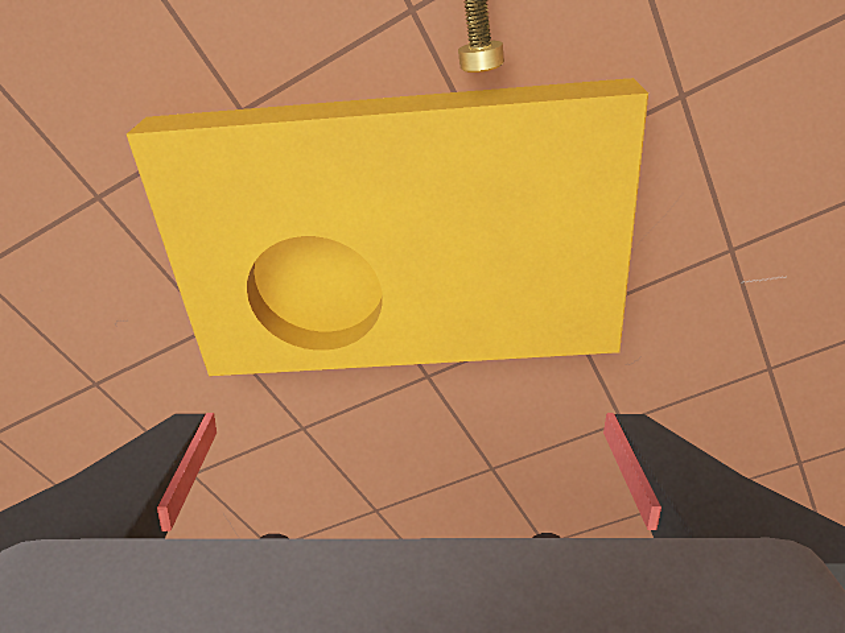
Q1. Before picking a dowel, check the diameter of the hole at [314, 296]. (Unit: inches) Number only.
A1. 1.6

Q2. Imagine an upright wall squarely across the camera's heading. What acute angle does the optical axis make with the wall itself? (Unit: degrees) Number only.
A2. 34

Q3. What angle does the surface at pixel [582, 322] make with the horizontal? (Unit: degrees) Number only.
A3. 0

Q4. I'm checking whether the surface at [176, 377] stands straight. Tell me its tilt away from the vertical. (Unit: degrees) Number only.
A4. 90

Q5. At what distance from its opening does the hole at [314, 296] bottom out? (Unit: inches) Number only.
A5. 0.4

